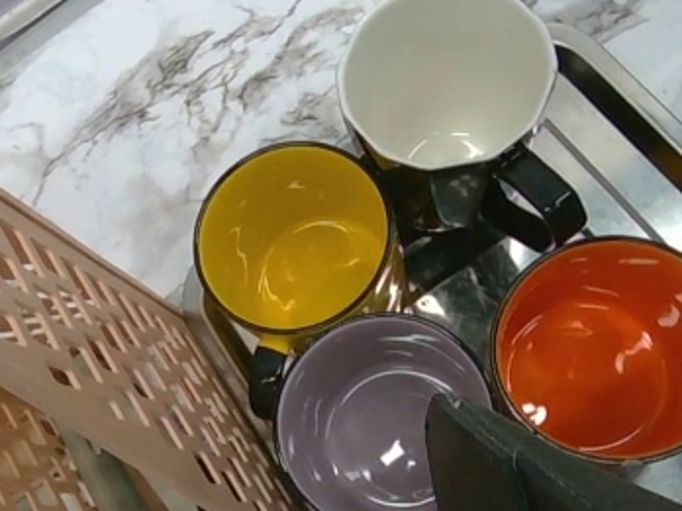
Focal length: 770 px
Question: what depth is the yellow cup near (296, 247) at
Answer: around 41.2cm

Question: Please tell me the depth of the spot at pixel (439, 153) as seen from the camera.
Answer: around 31.8cm

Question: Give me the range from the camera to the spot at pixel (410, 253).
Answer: around 41.1cm

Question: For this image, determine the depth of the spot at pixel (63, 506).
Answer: around 32.2cm

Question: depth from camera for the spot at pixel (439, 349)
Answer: around 32.7cm

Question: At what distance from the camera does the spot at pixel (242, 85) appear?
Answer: around 46.2cm

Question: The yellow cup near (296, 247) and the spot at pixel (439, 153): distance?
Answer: around 11.8cm

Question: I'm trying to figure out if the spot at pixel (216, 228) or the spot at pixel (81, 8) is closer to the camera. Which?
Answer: the spot at pixel (216, 228)

